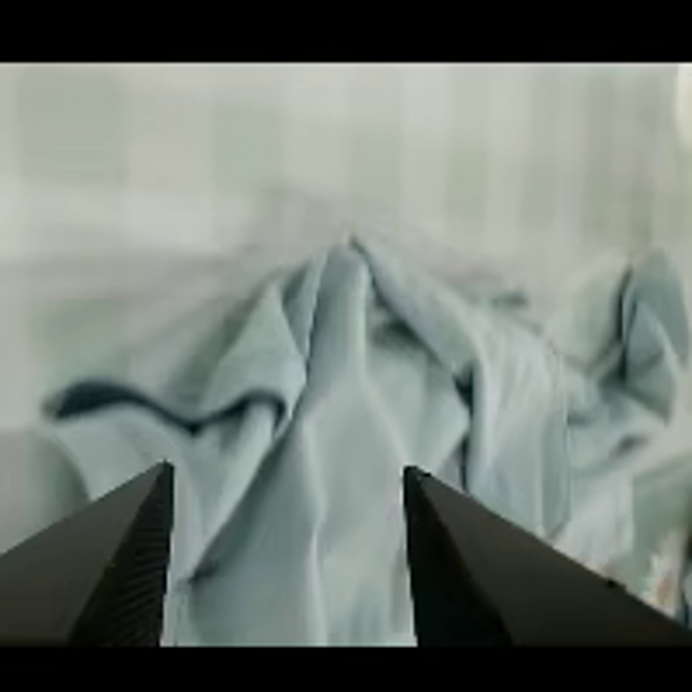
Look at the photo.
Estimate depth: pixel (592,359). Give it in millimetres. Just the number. 583
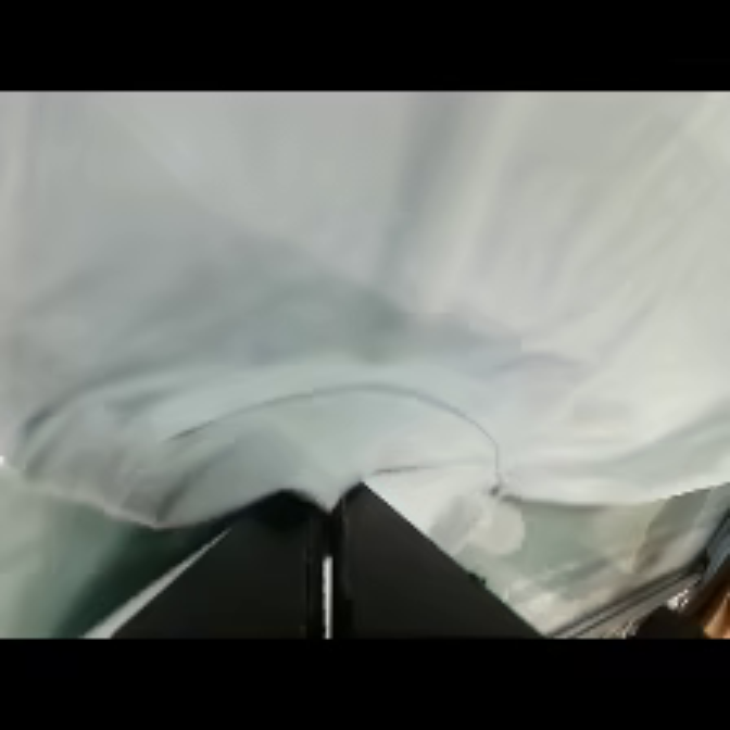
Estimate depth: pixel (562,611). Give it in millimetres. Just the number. 539
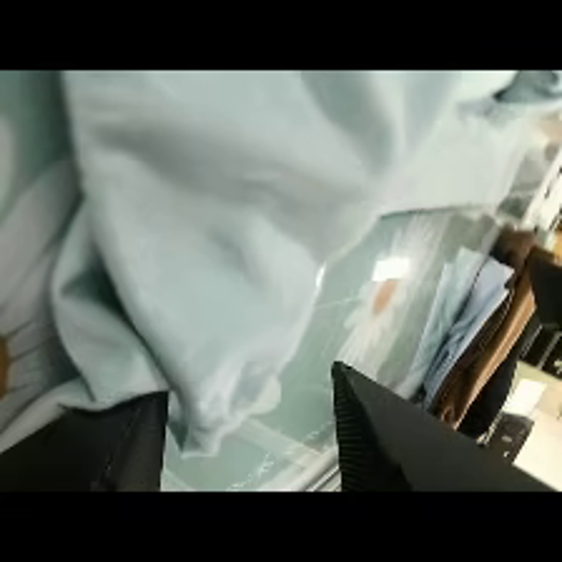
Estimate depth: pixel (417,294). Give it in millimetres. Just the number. 488
